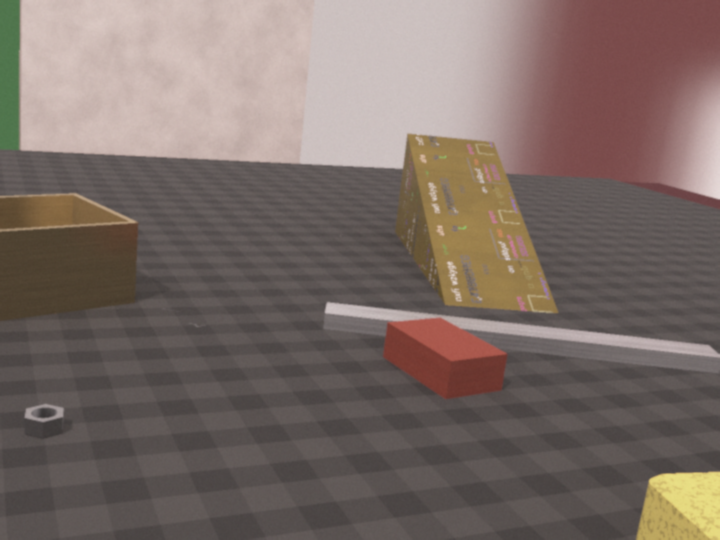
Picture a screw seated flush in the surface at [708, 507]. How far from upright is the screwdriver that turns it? Approximately 0°.
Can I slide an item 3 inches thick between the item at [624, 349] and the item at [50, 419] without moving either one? Yep.
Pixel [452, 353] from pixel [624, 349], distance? Approximately 4 inches.
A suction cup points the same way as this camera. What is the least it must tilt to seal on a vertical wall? Approximately 15°.
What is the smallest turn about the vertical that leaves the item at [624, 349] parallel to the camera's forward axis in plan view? Approximately 90°.
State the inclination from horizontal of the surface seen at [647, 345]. Approximately 2°.
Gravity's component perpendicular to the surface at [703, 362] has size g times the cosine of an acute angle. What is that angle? Approximately 90°.
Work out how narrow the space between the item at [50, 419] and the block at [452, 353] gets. Approximately 5 inches.
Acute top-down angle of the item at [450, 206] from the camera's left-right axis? Approximately 83°.
